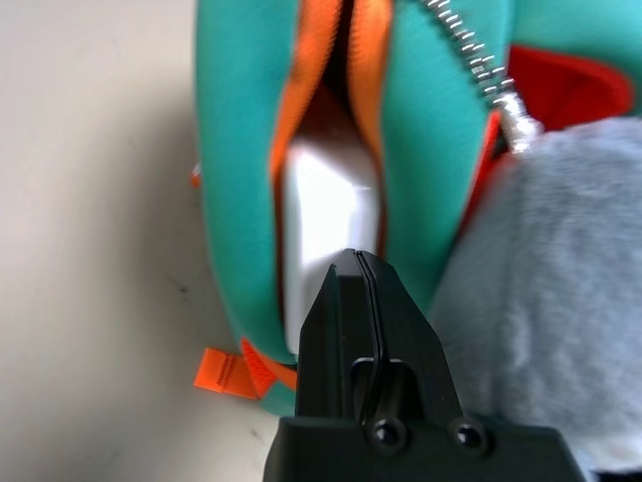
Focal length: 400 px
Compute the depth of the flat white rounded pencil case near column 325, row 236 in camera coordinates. 4.6 in
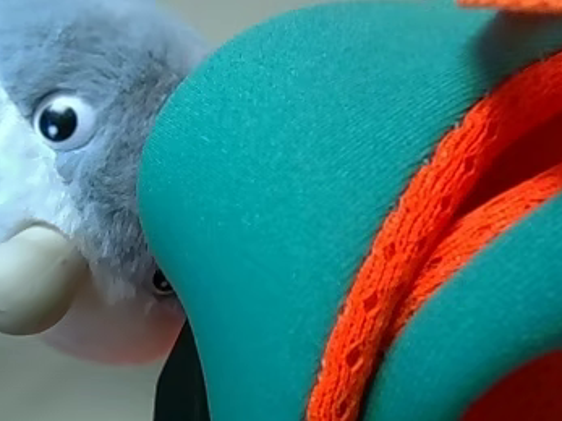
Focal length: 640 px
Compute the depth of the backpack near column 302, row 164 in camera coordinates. 2.9 in
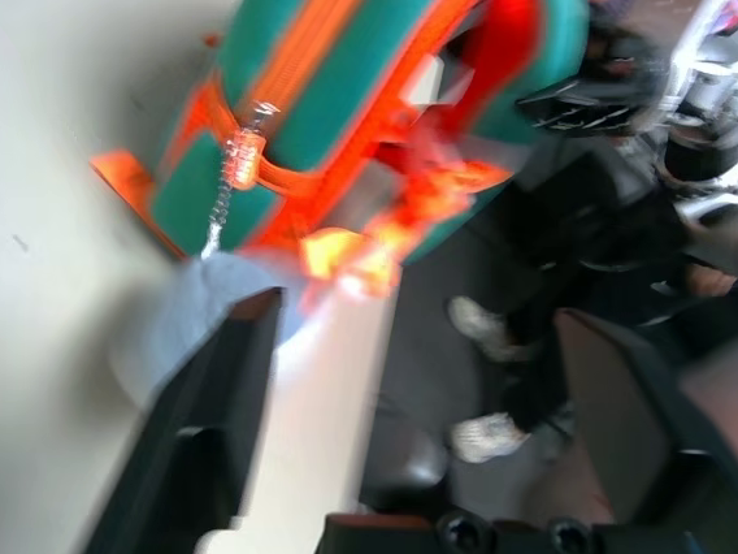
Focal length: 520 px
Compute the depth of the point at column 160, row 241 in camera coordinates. 12.5 in
